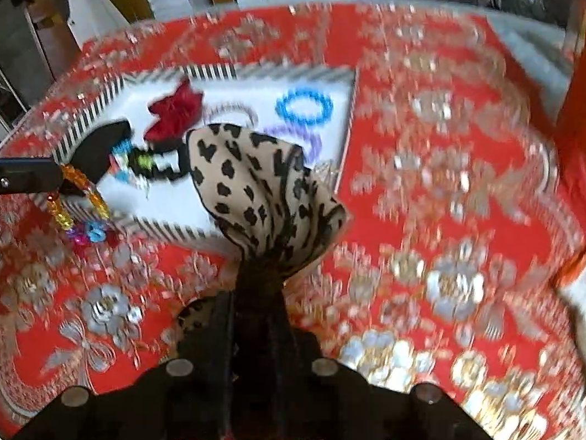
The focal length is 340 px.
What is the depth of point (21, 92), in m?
2.044
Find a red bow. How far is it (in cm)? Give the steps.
Position in the image: (177, 111)
Opposite edges: (144, 137), (202, 93)
Apparent size = √((202 - 144)² + (137 - 93)²) = 73 px
Actual size ≈ 8.1 cm
Depth = focal length · actual size / apparent size = 340 · 8.1 / 73 = 37.7 cm
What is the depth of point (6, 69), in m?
1.801
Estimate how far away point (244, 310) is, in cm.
10.9
